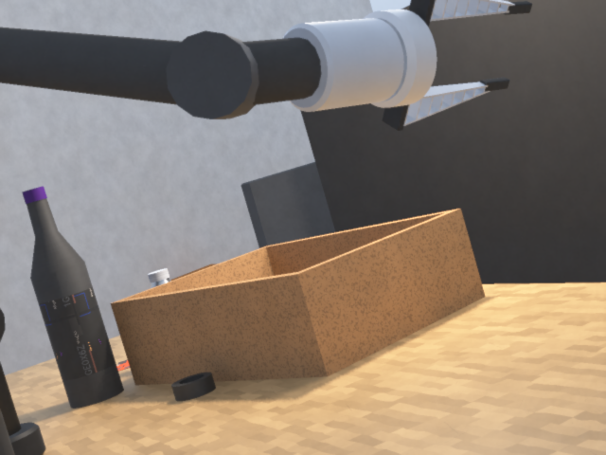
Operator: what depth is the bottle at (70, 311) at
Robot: 1.41 m
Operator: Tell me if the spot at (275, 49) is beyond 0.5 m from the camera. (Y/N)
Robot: Y
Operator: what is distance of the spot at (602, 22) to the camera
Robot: 1.43 m
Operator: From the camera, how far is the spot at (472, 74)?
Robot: 1.71 m
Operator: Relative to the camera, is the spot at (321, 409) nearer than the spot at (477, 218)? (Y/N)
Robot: Y
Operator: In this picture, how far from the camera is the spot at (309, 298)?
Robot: 1.17 m
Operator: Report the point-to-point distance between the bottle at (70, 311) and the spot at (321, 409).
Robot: 0.50 m
